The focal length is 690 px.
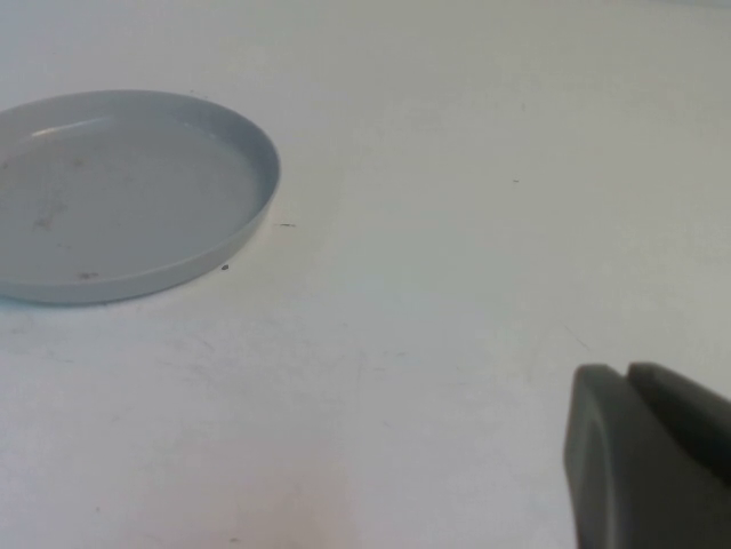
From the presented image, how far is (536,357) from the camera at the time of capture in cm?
30.4

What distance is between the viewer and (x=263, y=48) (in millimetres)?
543

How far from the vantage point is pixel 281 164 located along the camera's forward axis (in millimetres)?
382

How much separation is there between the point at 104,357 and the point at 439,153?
23.8cm

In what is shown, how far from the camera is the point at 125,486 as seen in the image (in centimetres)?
25.0

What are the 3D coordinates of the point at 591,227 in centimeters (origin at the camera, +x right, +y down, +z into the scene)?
(12.4, -3.4, 38.0)

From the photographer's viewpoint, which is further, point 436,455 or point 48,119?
point 48,119

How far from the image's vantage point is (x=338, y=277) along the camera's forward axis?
1.116 feet

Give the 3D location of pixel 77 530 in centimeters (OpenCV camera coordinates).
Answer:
(-9.7, 8.1, 23.7)

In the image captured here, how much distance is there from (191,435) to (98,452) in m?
0.034

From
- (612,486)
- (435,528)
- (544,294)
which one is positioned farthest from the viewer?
(544,294)

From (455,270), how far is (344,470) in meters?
0.130

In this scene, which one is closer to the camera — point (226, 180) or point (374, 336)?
point (374, 336)

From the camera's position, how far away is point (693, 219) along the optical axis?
389 millimetres

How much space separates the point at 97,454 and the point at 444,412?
5.26 inches

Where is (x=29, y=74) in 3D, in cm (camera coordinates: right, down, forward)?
(-23.4, -15.0, 49.0)

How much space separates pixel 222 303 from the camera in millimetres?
323

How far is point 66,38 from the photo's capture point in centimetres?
54.1

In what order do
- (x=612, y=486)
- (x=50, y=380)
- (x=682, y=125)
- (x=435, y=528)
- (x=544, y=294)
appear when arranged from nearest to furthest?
(x=612, y=486) → (x=435, y=528) → (x=50, y=380) → (x=544, y=294) → (x=682, y=125)

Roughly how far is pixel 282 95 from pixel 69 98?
137mm

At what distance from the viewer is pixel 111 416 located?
0.894ft

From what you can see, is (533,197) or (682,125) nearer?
(533,197)

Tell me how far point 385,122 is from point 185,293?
19.9 centimetres
